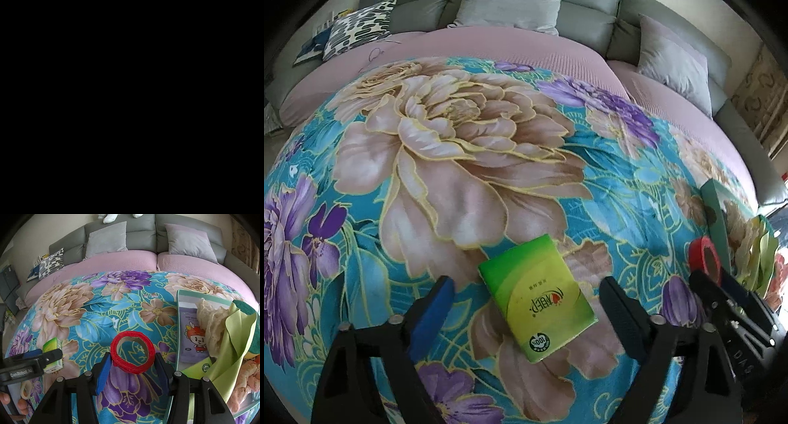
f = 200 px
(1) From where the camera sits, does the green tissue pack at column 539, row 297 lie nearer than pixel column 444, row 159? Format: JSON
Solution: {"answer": true}
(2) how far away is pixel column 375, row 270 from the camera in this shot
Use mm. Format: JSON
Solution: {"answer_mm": 107}
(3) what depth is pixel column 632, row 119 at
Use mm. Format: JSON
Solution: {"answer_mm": 248}
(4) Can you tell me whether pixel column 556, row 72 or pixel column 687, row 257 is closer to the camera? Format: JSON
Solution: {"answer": "pixel column 687, row 257"}
